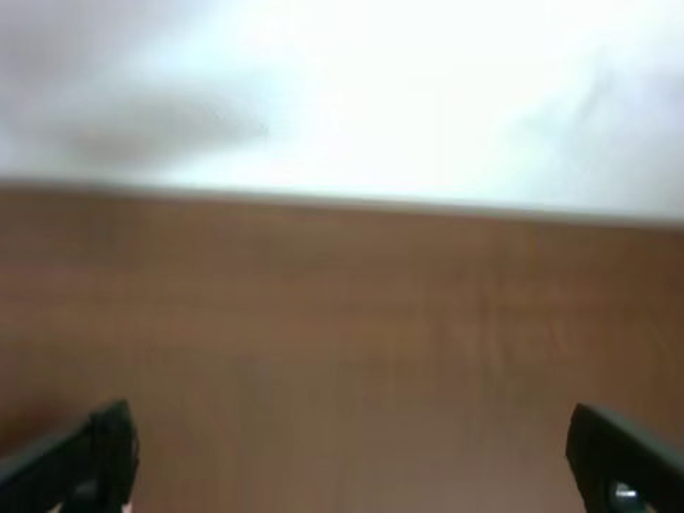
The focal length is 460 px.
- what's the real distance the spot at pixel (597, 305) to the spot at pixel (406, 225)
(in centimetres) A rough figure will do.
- Roughly 20 centimetres.
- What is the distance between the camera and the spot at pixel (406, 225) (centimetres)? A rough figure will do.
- Roughly 45 centimetres.
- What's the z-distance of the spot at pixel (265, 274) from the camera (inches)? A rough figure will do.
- Roughly 17 inches.
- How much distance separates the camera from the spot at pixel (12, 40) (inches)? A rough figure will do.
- Roughly 12 inches.
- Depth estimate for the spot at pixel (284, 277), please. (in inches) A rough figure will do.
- Roughly 17 inches.
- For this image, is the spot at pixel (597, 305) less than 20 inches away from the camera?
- Yes.
